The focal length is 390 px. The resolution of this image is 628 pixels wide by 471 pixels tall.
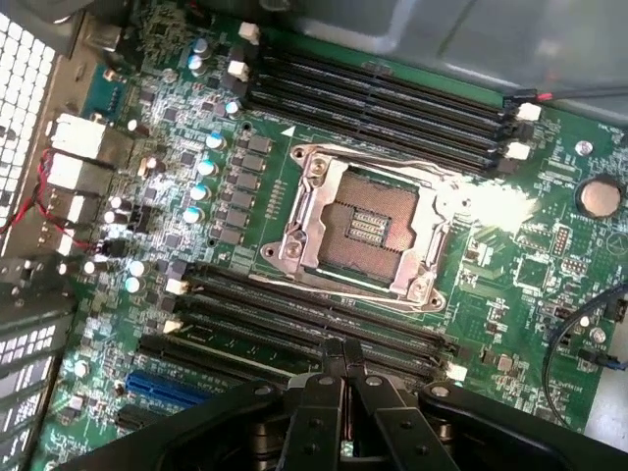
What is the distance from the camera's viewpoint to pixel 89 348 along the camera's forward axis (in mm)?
214

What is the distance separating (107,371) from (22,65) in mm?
156

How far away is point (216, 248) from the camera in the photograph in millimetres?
212

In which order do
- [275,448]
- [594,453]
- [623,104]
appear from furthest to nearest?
[623,104]
[275,448]
[594,453]

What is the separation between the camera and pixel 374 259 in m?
0.206

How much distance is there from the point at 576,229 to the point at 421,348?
0.105m

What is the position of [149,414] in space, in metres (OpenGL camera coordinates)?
(-0.090, -0.096, -0.210)

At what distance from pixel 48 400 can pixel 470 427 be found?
228 mm

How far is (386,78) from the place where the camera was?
207 mm

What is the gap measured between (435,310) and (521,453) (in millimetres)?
125

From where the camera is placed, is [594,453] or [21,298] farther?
[21,298]

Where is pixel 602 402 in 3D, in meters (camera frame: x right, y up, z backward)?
(0.154, -0.087, -0.203)

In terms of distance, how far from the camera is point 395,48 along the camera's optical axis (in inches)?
7.89

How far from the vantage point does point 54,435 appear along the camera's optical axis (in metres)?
0.214

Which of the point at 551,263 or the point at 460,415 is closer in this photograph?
the point at 460,415

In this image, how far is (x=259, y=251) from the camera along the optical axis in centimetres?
21.1

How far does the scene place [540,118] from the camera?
0.207 metres

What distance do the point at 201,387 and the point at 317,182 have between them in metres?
0.129

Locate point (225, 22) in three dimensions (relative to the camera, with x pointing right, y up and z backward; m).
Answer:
(-0.049, 0.121, -0.213)

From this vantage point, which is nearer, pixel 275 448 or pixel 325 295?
pixel 275 448

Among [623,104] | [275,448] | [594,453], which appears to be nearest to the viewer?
[594,453]

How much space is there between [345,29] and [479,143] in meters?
0.092

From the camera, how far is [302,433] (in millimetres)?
80
